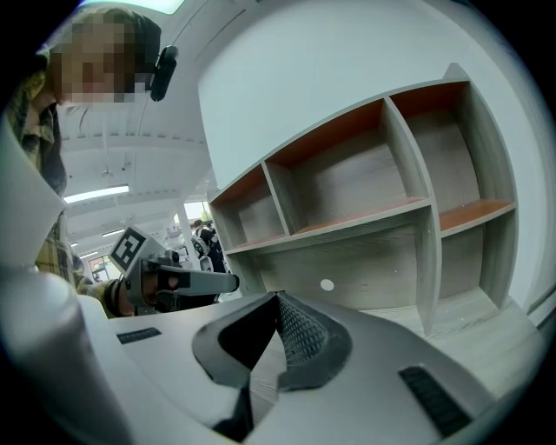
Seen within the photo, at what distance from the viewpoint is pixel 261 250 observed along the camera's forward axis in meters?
0.555

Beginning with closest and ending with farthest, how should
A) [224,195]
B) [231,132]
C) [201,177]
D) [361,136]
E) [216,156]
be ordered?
[361,136]
[224,195]
[231,132]
[216,156]
[201,177]

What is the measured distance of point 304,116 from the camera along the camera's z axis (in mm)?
354

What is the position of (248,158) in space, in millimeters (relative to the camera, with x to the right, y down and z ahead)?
(-128, -279, 509)

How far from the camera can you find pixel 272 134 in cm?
42.7

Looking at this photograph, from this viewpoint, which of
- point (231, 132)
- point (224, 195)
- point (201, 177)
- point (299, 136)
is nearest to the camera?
point (299, 136)

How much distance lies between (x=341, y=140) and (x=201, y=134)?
8.304 feet

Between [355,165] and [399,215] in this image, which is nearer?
[399,215]

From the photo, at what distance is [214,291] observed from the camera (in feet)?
0.497

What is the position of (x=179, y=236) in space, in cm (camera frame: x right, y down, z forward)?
(-307.9, 36.7, 350.8)

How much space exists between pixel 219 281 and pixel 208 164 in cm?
327.9

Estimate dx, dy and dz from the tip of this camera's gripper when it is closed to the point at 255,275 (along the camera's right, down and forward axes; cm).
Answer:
(-9.9, 18.1, 48.0)

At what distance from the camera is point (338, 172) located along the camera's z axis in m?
0.348

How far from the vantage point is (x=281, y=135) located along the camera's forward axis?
16.14 inches

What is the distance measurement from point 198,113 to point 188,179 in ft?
6.165

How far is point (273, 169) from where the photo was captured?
34.0 cm

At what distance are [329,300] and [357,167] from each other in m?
0.464

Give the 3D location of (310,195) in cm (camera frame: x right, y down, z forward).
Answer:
(10.3, -9.6, 40.8)

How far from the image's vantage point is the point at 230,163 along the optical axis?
22.39 inches

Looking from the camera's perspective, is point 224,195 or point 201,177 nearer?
point 224,195

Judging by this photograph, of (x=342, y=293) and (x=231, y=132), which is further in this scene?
(x=231, y=132)

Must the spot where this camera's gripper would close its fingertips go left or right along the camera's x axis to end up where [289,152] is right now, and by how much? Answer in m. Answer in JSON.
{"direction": "right", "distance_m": 0.036}

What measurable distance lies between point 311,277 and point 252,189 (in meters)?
0.414

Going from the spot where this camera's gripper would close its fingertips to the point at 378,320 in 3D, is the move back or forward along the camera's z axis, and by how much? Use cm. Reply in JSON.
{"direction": "back", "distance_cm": 5.8}

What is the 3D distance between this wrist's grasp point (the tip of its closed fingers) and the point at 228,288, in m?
0.088

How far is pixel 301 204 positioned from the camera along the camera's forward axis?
427 millimetres

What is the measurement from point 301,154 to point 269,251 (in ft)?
1.234
